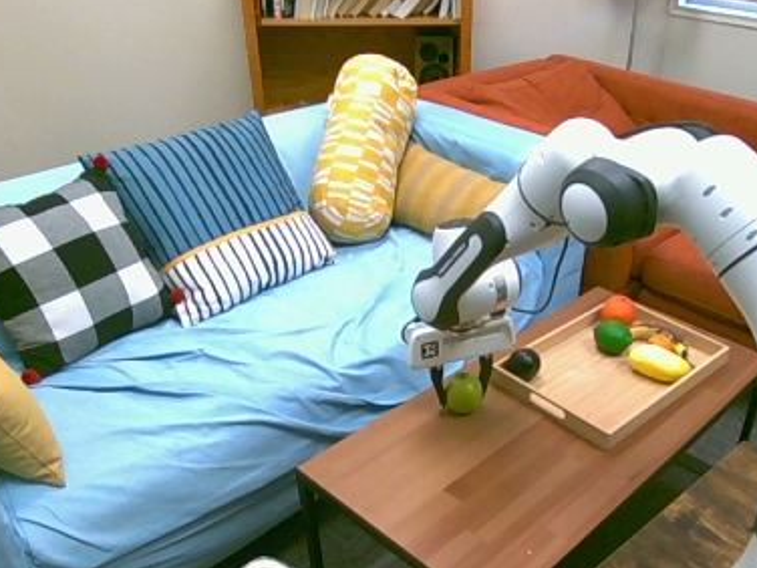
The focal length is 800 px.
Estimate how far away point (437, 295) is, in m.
1.196
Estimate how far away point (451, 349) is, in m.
1.407
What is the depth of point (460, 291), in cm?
116.5
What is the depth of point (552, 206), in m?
1.034
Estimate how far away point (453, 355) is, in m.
1.415
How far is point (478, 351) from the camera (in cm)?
142.8
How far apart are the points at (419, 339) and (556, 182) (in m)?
0.450
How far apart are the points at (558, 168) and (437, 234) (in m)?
0.340
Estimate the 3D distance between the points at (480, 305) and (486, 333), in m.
0.189
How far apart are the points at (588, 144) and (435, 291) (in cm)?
33.5
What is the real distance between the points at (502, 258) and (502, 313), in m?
0.286
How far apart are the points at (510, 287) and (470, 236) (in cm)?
16.6
